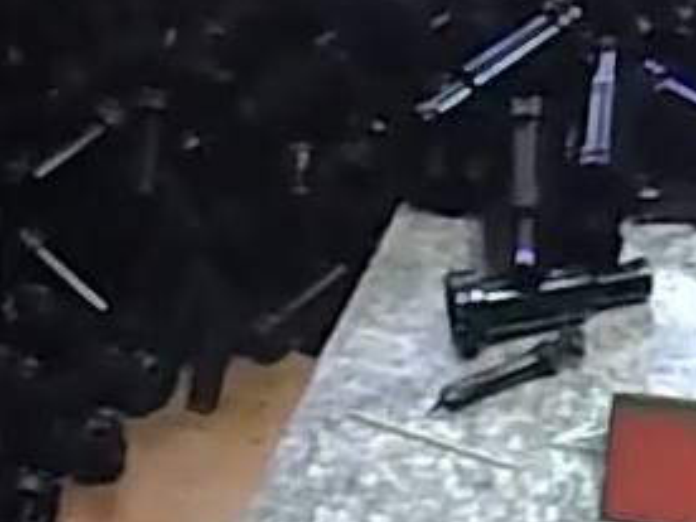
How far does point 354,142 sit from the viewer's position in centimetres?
52.1

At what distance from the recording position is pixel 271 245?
20.32 inches

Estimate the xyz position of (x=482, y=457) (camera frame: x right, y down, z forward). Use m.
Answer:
(0.040, 0.059, 0.436)

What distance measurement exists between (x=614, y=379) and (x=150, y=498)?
15.3 centimetres

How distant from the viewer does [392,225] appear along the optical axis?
1.723 feet

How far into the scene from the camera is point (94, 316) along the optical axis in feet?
1.69

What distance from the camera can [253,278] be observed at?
0.52 metres

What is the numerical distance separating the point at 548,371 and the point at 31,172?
0.19 metres

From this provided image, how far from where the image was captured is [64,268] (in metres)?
0.52

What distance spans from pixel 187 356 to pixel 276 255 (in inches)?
1.80

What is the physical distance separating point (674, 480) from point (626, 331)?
0.07 metres

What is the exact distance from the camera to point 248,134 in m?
0.52

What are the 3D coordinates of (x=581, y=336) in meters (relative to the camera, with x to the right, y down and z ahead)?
(0.073, 0.024, 0.458)

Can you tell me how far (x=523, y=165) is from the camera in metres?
0.48

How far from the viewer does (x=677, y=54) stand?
52.3 centimetres

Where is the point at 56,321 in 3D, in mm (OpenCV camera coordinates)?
(-97, 21, 514)
